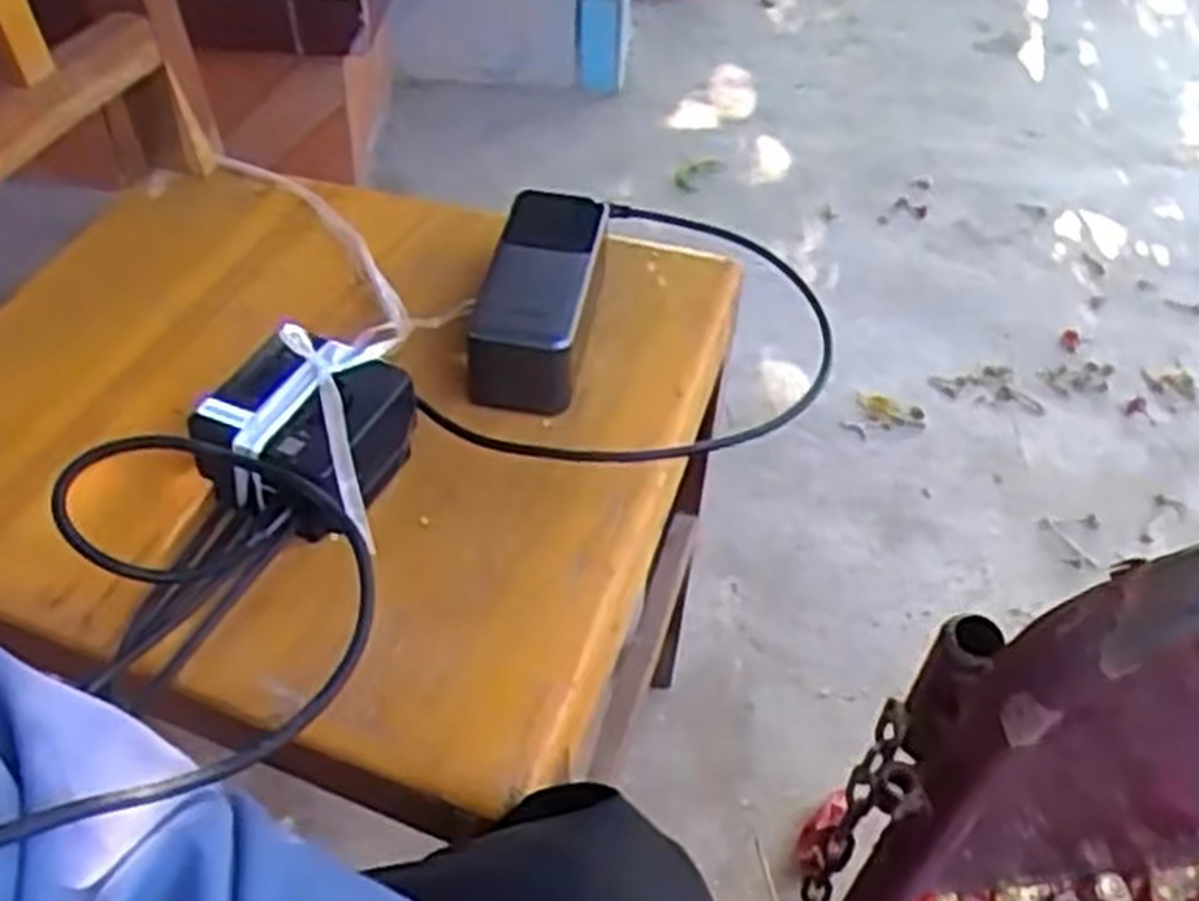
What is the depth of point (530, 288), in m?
0.575
